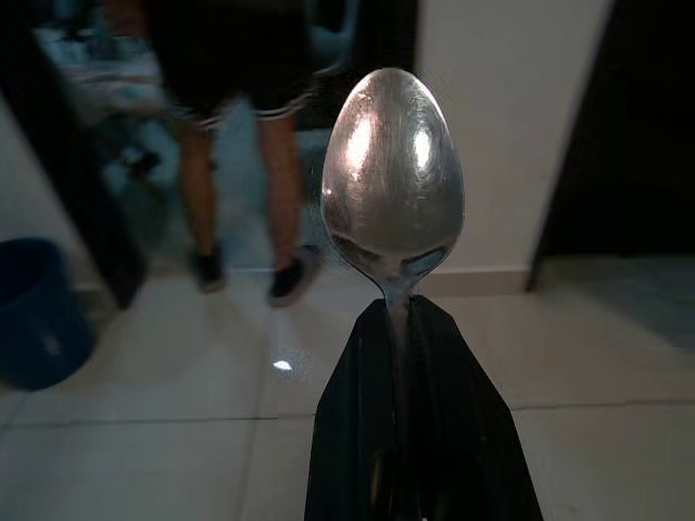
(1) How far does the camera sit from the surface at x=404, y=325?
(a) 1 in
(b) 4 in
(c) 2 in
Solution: (b)
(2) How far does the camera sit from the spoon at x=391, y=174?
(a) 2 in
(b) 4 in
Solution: (b)
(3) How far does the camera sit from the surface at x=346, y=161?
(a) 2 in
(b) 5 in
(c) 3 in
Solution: (b)
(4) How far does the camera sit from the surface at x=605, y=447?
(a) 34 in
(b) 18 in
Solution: (a)
